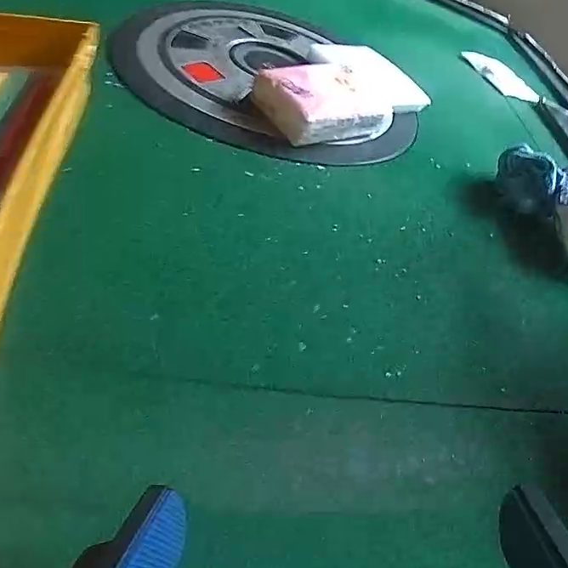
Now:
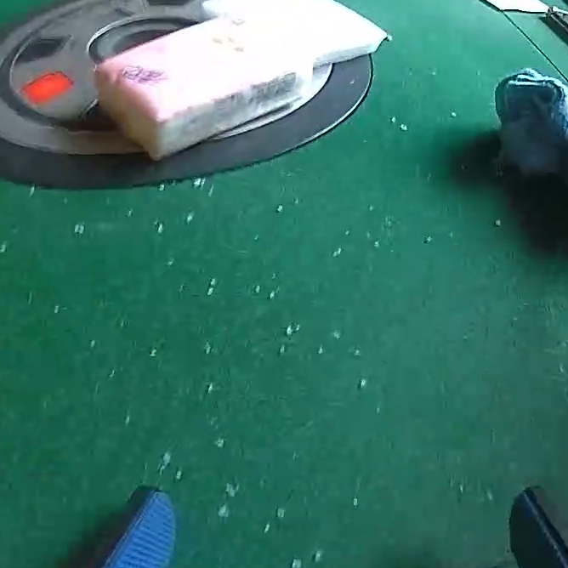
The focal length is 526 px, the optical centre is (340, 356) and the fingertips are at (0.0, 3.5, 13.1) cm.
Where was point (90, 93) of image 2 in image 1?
[241, 88]
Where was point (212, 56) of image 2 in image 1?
[336, 90]
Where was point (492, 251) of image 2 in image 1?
[489, 250]
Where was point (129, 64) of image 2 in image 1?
[284, 78]
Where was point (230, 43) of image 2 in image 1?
[346, 84]
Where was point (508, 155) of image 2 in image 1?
[510, 199]
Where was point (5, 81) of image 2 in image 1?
[165, 55]
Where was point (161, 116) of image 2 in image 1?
[309, 119]
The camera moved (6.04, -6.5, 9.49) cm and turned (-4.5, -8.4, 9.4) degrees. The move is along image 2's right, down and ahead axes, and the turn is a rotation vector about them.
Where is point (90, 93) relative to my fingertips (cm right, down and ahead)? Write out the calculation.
Match in image 1: (241, 88)
Lens distortion: too large to triangulate
Estimated depth ≈ 19.4 cm
Right of the camera ≈ -11.1 cm
Down from the camera ≈ -11.7 cm
Offset = (right, down, depth) - fingertips = (-11.1, -11.7, 19.4) - (0.0, 3.5, 13.1) = (-11.1, -15.2, 6.3) cm
Would closing now pinch that exact spot? no
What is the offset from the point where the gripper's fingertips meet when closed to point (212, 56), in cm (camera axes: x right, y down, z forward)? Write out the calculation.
Match in image 1: (336, 90)
Lens distortion: too large to triangulate
Estimated depth ≈ 17.8 cm
Right of the camera ≈ -5.0 cm
Down from the camera ≈ -11.8 cm
Offset = (right, down, depth) - fingertips = (-5.0, -11.8, 17.8) - (0.0, 3.5, 13.1) = (-5.0, -15.3, 4.7) cm
Would closing now pinch that exact spot? no
